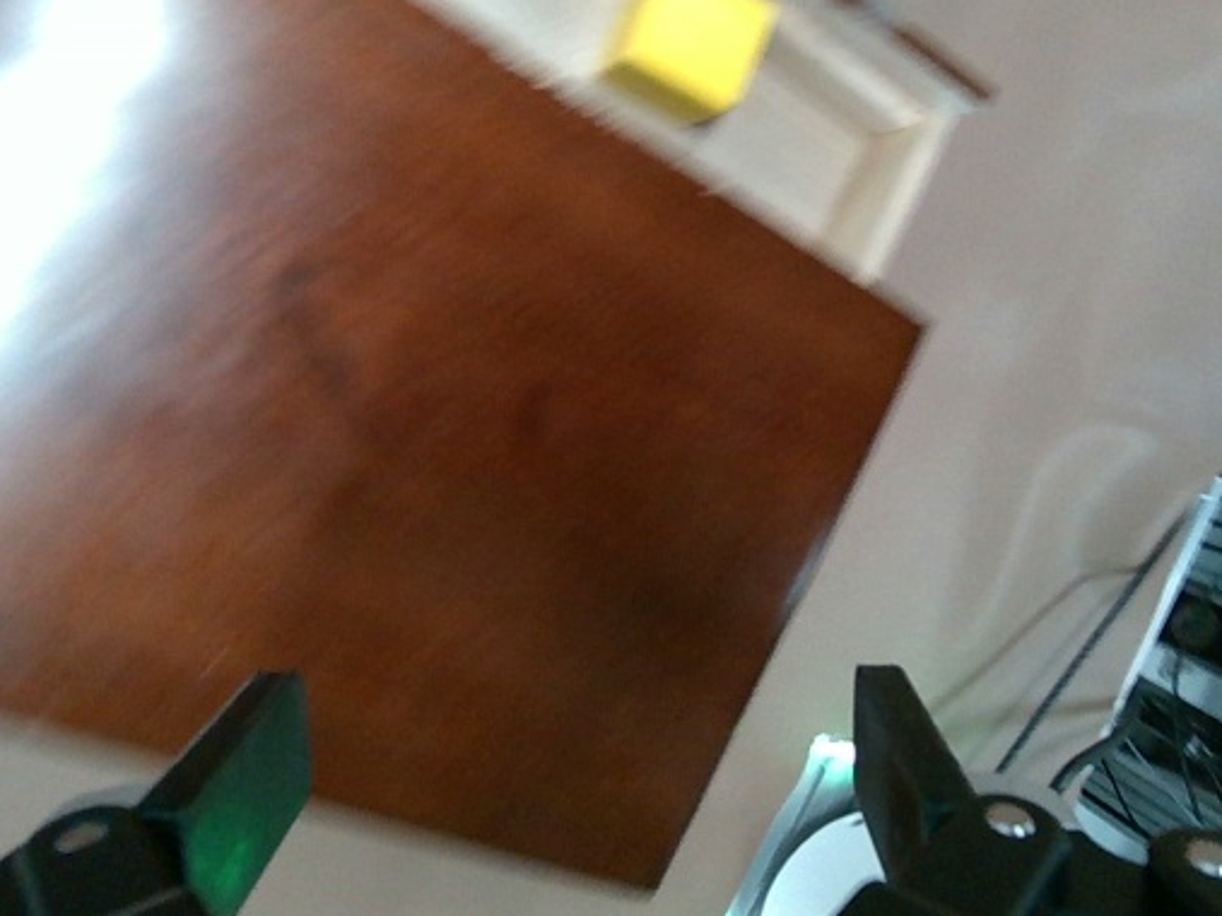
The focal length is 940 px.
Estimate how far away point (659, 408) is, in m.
0.342
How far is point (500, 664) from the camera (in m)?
0.329
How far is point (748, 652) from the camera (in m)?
0.366
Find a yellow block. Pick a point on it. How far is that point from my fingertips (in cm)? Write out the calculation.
Where the fingertips would meet: pixel (580, 703), depth ≈ 16.4 cm
Yellow block: pixel (692, 37), depth ≈ 38.2 cm
Forward = object depth − fingertip depth = 38.2 − 16.4 = 21.8 cm
Right of the fingertips ≈ 3.2 cm
Down from the fingertips ≈ -19.0 cm
Straight-line distance = √(forward² + right² + down²) = √(21.8² + 3.2² + (-19.0)²) = 29.1 cm
